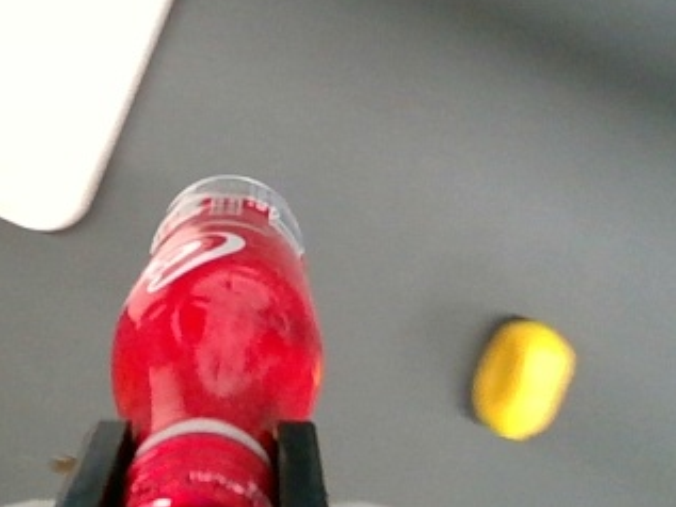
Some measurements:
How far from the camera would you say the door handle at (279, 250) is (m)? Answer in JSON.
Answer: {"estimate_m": null}
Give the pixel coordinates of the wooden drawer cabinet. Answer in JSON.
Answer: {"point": null}
Find the depth of the point at (393, 399). (in m) Answer in JSON.
Answer: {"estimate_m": 0.607}
